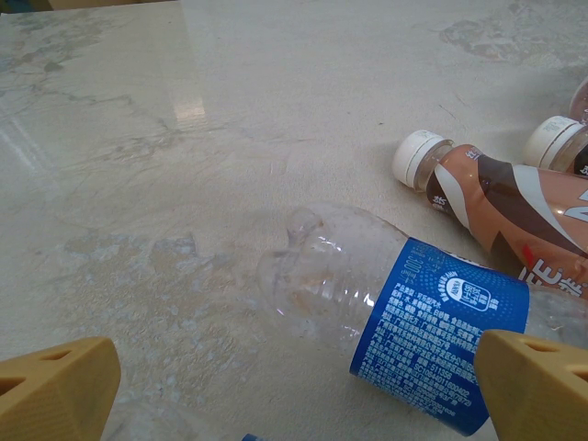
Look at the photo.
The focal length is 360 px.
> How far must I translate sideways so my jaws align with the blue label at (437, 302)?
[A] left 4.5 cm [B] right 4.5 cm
[B] right 4.5 cm
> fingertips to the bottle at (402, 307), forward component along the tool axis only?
2.0 cm
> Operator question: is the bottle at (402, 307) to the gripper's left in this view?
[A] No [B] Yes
[A] No
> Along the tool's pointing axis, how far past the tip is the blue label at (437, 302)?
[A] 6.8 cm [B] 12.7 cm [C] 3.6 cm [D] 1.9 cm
[D] 1.9 cm
